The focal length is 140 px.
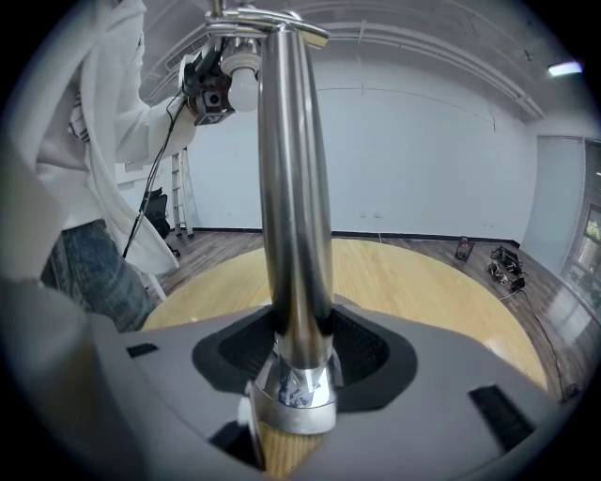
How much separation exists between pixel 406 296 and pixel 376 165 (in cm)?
206.9

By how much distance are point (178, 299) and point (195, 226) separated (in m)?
3.510

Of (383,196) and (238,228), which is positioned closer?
(383,196)

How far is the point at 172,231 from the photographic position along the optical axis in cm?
286.5

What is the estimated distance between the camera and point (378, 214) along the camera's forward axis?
195.3 cm

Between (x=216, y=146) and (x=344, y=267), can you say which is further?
(x=216, y=146)

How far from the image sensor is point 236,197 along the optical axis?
2423mm

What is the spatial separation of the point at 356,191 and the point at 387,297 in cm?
199.5

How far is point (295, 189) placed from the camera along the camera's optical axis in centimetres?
6.3

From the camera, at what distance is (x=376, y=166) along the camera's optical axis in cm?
172.2

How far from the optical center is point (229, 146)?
6.795 feet

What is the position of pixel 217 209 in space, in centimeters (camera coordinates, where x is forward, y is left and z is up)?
(263.1, 171.5, 55.8)

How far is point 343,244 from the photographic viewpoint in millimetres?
362

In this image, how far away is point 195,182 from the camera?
2512mm

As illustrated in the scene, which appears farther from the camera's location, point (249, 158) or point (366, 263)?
point (249, 158)

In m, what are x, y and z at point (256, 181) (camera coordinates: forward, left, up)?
(2.224, 0.742, 0.927)

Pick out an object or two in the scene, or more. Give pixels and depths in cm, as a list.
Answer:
- post [293, 217]: 6.4 cm

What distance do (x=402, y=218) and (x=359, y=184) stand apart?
2.774 feet
